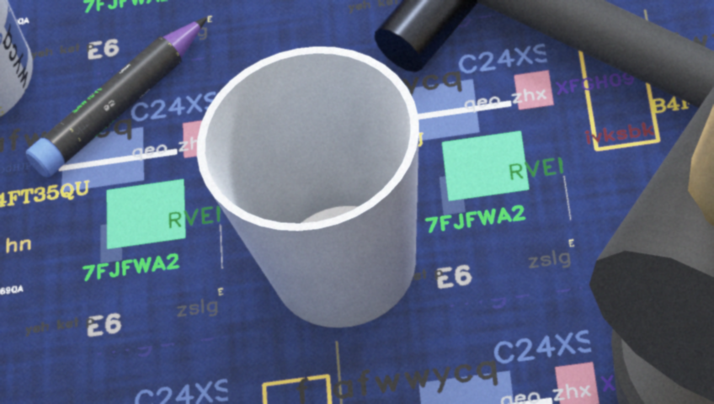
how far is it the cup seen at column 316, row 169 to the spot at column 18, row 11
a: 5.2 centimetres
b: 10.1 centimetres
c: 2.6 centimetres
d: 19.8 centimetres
d
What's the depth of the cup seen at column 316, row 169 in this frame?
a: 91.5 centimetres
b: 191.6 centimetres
a
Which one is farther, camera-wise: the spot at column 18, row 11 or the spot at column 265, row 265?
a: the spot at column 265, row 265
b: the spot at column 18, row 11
b
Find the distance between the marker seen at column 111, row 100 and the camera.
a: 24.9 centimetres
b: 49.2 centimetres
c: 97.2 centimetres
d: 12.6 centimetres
c
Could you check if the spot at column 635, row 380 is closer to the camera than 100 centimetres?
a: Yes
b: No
a
